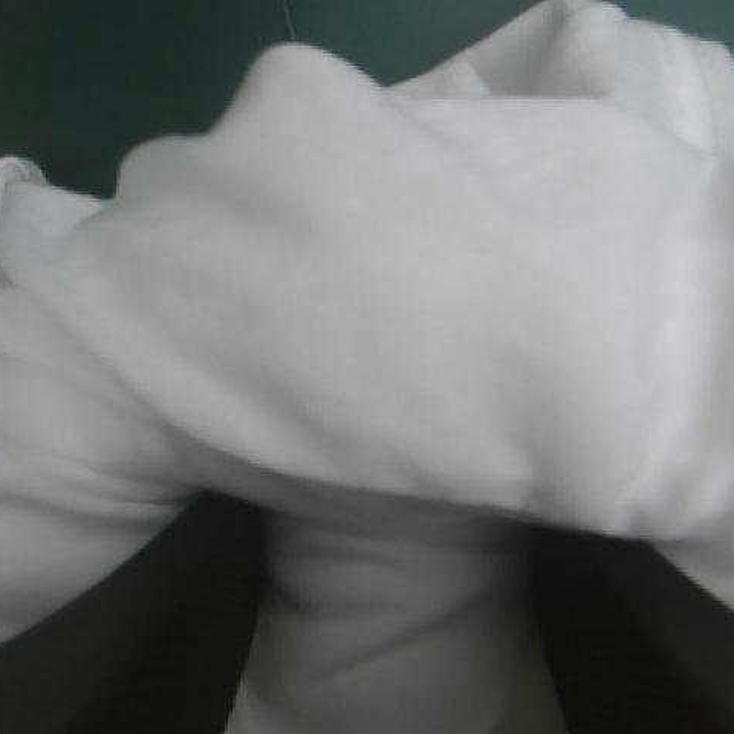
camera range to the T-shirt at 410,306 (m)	0.086
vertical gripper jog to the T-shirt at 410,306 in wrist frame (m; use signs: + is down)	-0.045
